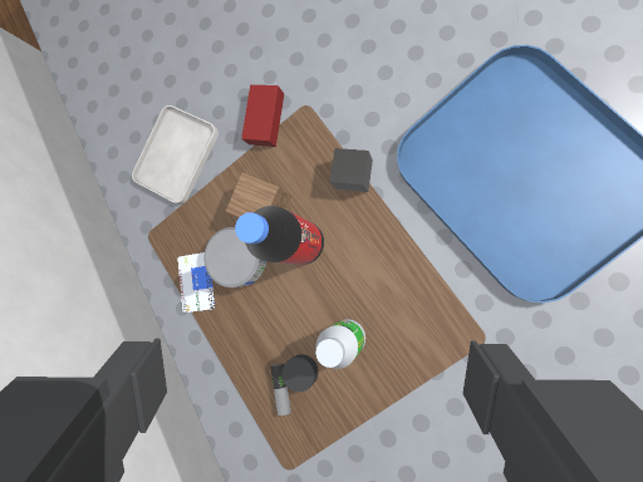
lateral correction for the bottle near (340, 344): right
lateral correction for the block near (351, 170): 0.043 m to the right
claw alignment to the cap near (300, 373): 0.023 m to the left / 0.271 m down
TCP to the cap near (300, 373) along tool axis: 0.357 m
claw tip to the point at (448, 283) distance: 0.445 m
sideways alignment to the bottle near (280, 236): 0.039 m to the left
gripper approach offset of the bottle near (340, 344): 0.284 m
